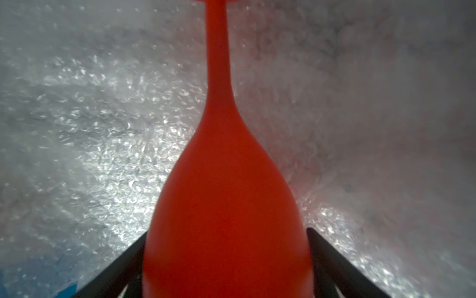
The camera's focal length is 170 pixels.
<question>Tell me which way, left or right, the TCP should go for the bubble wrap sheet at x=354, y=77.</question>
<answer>right</answer>
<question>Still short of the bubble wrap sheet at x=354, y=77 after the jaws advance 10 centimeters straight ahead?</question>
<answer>no</answer>
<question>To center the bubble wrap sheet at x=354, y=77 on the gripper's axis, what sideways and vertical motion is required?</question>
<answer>7.1 centimeters right, 7.8 centimeters up</answer>
